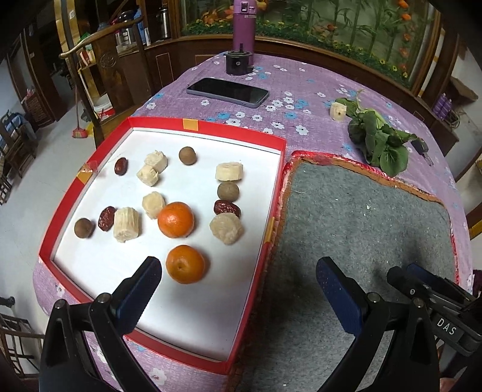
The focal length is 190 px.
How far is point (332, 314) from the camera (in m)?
0.139
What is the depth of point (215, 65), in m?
0.417
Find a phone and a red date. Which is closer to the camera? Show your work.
Phone: pixel (251, 97), depth ≈ 30.9 cm
Red date: pixel (221, 206), depth ≈ 18.0 cm
Compare the depths: 18.0 < 30.9
Answer: red date
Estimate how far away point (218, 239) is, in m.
0.179
